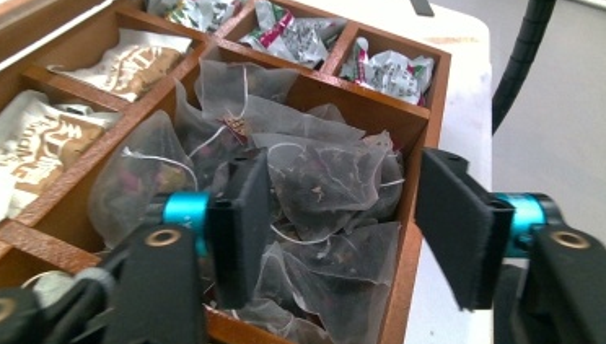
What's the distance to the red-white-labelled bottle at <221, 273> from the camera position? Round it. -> No red-white-labelled bottle in this image
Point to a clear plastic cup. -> No clear plastic cup in this image
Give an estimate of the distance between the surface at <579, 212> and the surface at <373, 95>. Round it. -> About 133 cm
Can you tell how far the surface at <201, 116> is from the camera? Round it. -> About 16 cm
